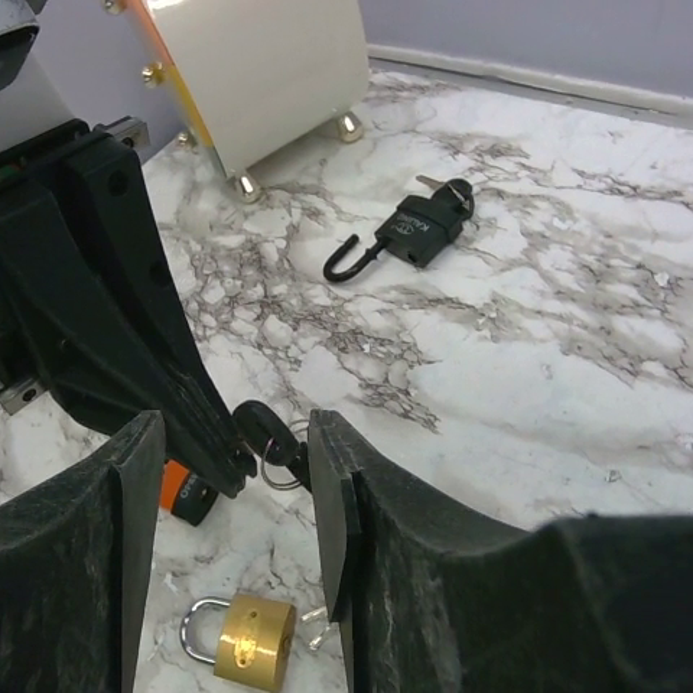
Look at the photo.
To bring the brass padlock at (x=254, y=643) to the black padlock at (x=425, y=224), is the motion to the right or to the left in the image?
Right.
Which way, up or down in the image, would the brass padlock at (x=254, y=643) have to slide to end up at the black padlock at (x=425, y=224)?
Up.
